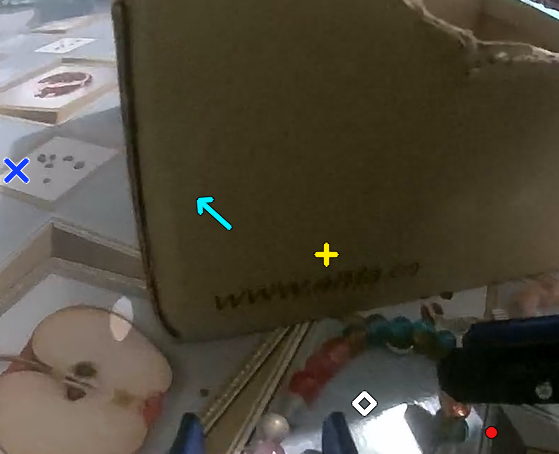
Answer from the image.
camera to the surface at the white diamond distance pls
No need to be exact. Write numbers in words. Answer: Thirteen centimetres.
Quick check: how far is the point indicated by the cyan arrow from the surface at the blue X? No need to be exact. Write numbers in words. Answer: Eighteen centimetres.
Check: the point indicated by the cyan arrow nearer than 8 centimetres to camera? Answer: No.
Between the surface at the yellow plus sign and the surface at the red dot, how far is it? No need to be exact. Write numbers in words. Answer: Nine centimetres.
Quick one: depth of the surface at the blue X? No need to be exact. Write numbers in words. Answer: Twenty-two centimetres.
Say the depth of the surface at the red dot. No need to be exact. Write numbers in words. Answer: Thirteen centimetres.
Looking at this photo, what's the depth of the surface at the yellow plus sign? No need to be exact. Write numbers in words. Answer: Thirteen centimetres.
